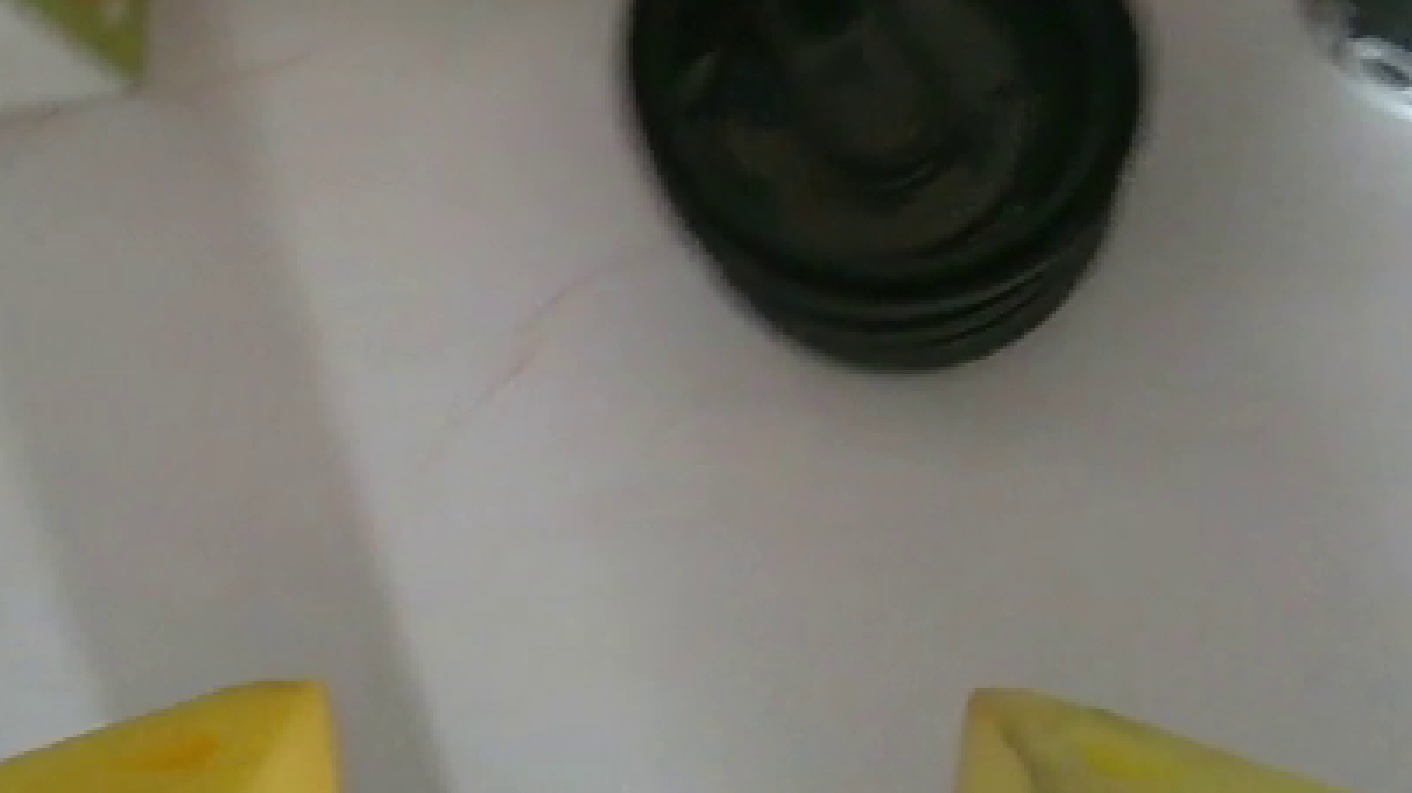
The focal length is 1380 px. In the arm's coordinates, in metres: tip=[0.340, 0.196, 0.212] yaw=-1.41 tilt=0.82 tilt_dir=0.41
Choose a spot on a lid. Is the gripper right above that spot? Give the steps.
Lid: pixel (885, 50)
Spot straight below the gripper: (900, 735)
Offset right in the image ≈ 0.009 m
Offset up in the image ≈ 0.121 m
Image right, in the arm's axes = (cos(yaw), sin(yaw)) = (cos(-1.41), sin(-1.41)) = (0.160, -0.987)
Image up, in the arm's axes = (-sin(yaw), cos(yaw)) = (0.987, 0.160)
Move = offset right · image right + offset up · image up = 0.009 · (0.160, -0.987) + 0.121 · (0.987, 0.160) = (0.121, 0.010) m
Goal = tip + move = (0.340, 0.196) + (0.121, 0.010) = (0.461, 0.206) m
Length of the move = √(0.121² + 0.010²) = 0.121 m
Lined up (within 0.02 m)? 0.121 ≥ 0.02, so no
